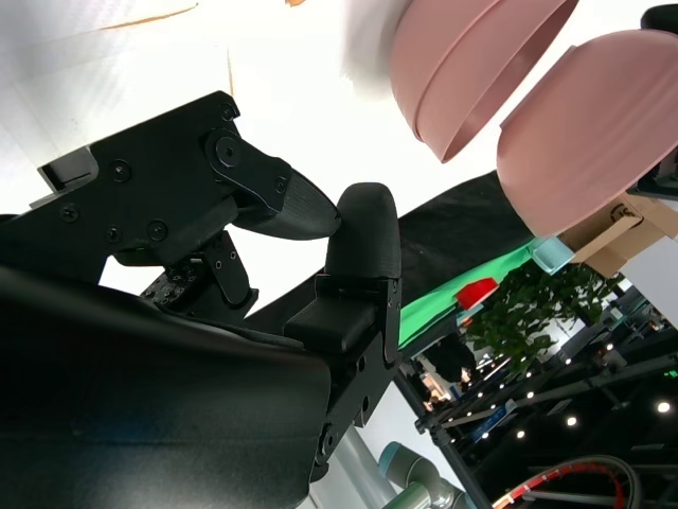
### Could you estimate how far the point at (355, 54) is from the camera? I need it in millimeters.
278

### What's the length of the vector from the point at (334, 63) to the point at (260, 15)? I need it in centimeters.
7

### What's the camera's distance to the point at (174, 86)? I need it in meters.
0.21

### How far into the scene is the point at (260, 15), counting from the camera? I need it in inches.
8

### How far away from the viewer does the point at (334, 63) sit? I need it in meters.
0.27

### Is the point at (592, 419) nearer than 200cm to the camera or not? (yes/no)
no

